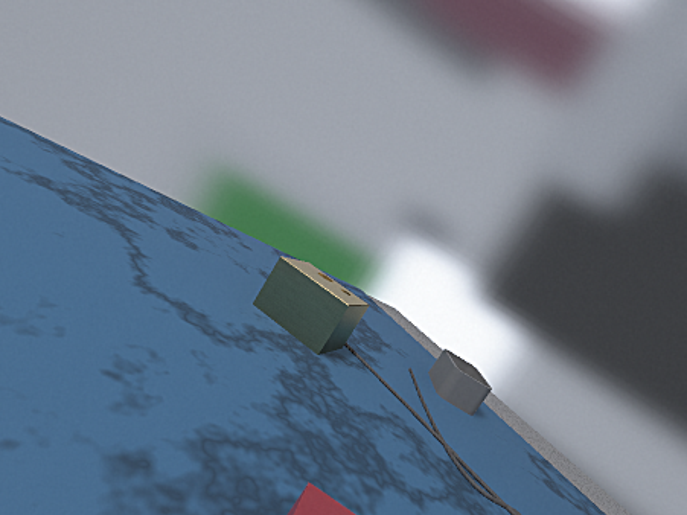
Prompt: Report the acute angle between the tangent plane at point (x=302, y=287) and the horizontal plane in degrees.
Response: 90

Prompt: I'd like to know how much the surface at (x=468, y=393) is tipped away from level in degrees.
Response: 90

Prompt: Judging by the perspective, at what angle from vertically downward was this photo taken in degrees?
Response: 84

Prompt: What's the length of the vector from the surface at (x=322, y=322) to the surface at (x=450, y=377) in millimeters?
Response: 164

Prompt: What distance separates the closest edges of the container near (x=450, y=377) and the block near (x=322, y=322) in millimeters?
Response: 118

